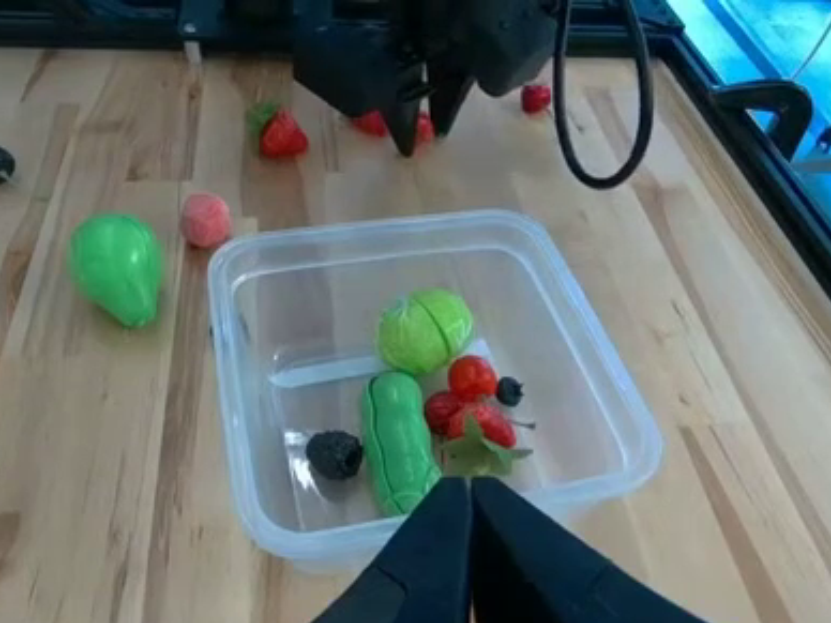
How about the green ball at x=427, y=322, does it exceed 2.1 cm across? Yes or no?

Yes.

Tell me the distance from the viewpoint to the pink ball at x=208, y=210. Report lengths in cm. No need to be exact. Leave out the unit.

42

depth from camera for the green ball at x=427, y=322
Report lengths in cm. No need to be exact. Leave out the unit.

36

